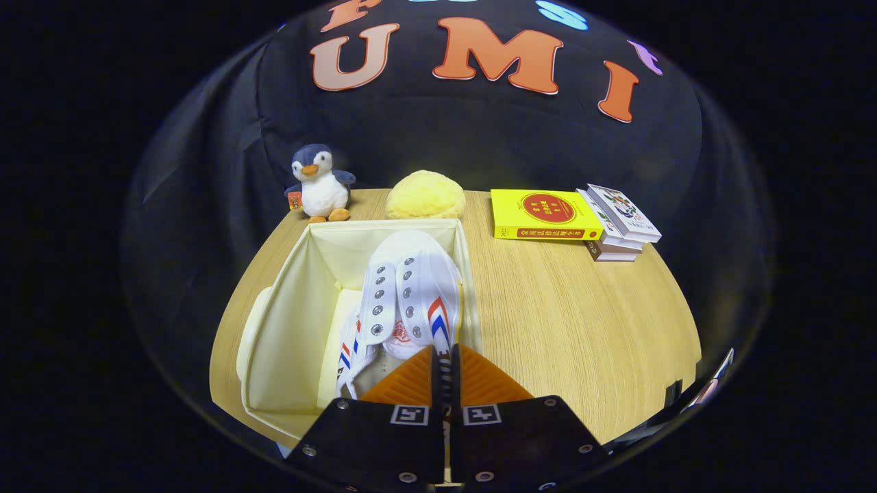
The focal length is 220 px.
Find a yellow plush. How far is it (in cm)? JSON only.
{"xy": [427, 196], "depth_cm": 40.4}
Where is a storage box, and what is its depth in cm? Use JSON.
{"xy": [290, 339], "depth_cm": 19.7}
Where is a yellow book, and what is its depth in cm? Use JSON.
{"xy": [537, 214], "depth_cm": 46.9}
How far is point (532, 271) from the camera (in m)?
0.414
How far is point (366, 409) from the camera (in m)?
0.063
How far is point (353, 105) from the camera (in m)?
0.502
